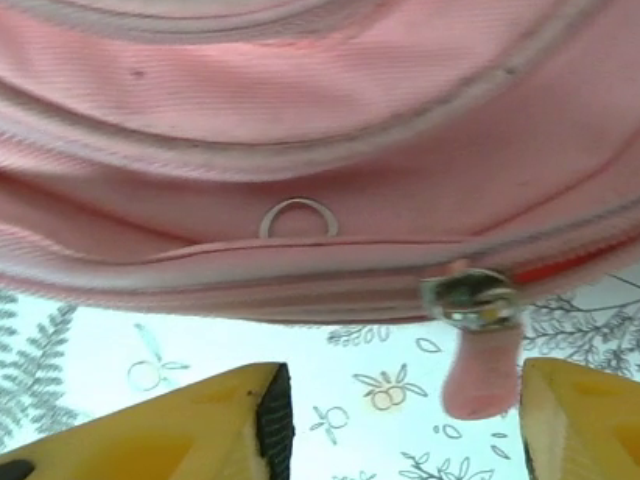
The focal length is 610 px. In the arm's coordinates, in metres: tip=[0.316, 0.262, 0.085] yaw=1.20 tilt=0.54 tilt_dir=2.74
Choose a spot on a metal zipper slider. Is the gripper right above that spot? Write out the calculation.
Metal zipper slider: at (477, 301)
Spot straight below the gripper: (397, 318)
Gap right in the picture ~ 0.013 m
Gap up in the picture ~ 0.010 m
Picture right, in the arm's axes = (cos(yaw), sin(yaw)) = (cos(1.20), sin(1.20)) = (0.362, 0.932)
Picture up, in the arm's axes = (-sin(yaw), cos(yaw)) = (-0.932, 0.362)
Move = gap right * picture right + gap up * picture up = 0.013 * (0.362, 0.932) + 0.010 * (-0.932, 0.362) = (-0.005, 0.016) m
Goal = tip + move = (0.316, 0.262) + (-0.005, 0.016) = (0.311, 0.278) m
Distance to move = sqrt((-0.005)**2 + 0.016**2) = 0.017 m
Lined up (within 0.02 m)? 0.017 < 0.02, so yes
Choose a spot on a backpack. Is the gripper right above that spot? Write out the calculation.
Backpack: at (262, 52)
Spot straight below the gripper: (397, 318)
Gap right in the picture ~ -0.024 m
Gap up in the picture ~ 0.056 m
Picture right, in the arm's axes = (cos(yaw), sin(yaw)) = (cos(1.20), sin(1.20)) = (0.362, 0.932)
Picture up, in the arm's axes = (-sin(yaw), cos(yaw)) = (-0.932, 0.362)
Move = gap right * picture right + gap up * picture up = -0.024 * (0.362, 0.932) + 0.056 * (-0.932, 0.362) = (-0.061, -0.002) m
Goal = tip + move = (0.316, 0.262) + (-0.061, -0.002) = (0.255, 0.260) m
Distance to move = sqrt((-0.061)**2 + (-0.002)**2) = 0.061 m
Lined up (within 0.02 m)? 0.061 >= 0.02, so no
